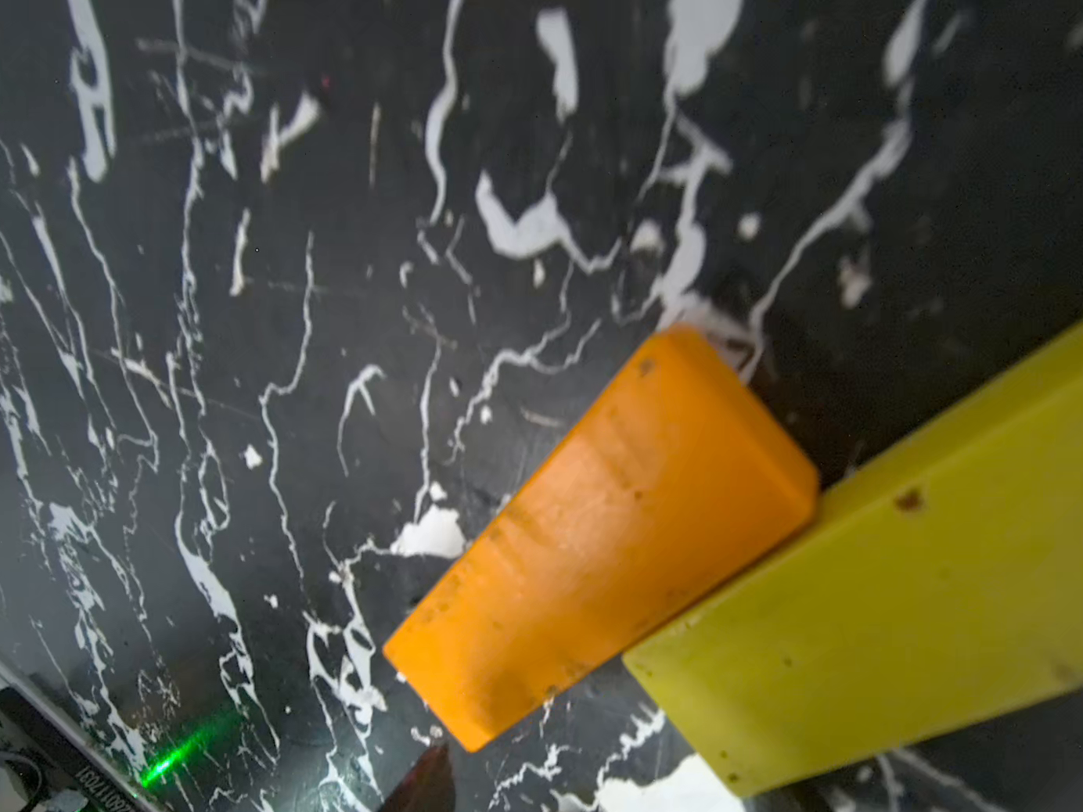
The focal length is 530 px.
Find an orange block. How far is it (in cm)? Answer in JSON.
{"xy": [674, 486], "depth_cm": 6.7}
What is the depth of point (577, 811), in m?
0.124
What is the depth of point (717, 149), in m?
0.067
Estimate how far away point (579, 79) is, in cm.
7.1
